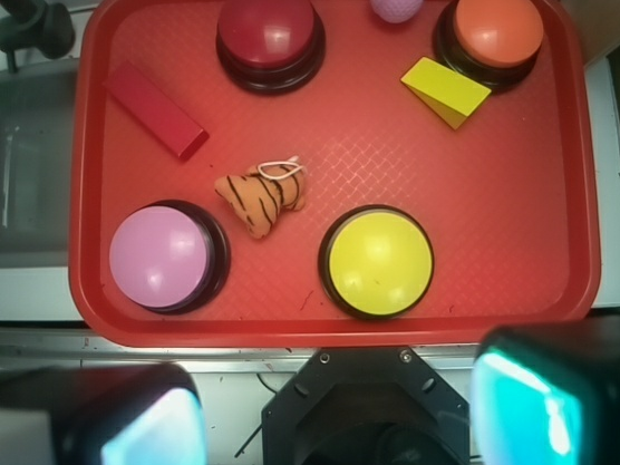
Operator: Listing them left to right as the camera sees them, which should I name first, the red button at column 269, row 34 or the red block at column 154, row 108?
Robot: the red block
Operator: If you subtract the horizontal image position of the red button at column 269, row 34 from that of the red block at column 154, row 108, measured from the left edge, is the result positive?
Robot: no
